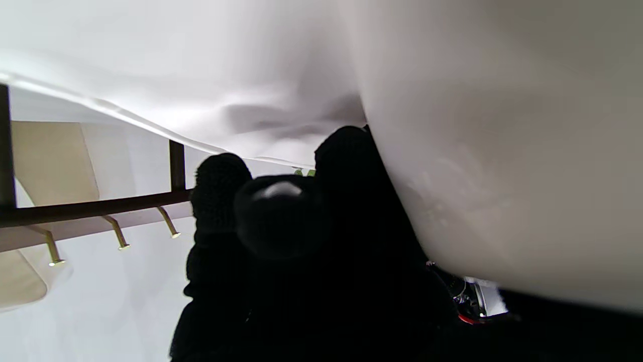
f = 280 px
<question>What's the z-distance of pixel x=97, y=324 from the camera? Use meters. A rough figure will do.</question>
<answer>0.38 m</answer>
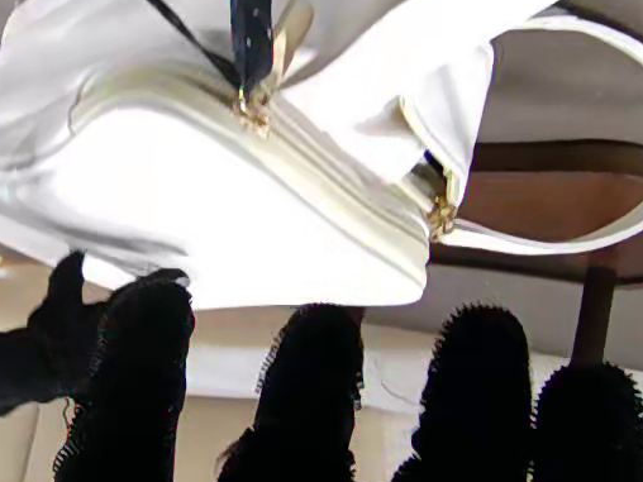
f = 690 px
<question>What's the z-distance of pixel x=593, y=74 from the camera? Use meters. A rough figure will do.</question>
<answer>0.28 m</answer>
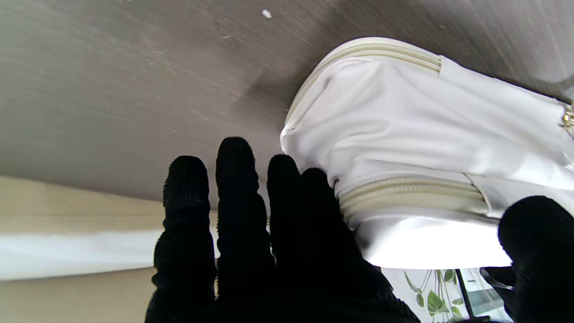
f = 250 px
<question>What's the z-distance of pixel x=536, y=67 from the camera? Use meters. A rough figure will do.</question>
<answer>0.14 m</answer>
